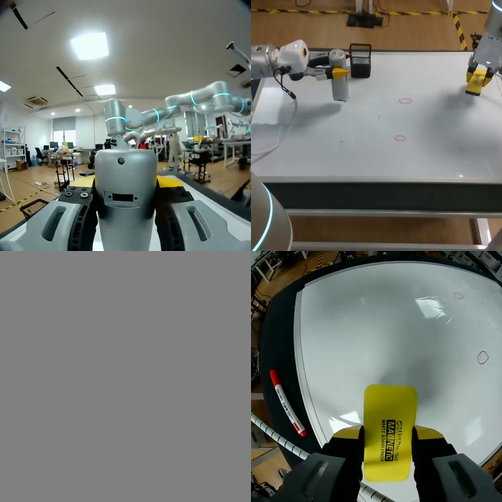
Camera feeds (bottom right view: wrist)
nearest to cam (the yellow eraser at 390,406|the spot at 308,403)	yellow eraser at 390,406
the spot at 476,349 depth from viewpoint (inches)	7
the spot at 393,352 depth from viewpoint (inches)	7
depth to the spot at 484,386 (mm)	176
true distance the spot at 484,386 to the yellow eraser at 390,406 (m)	0.22
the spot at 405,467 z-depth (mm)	91
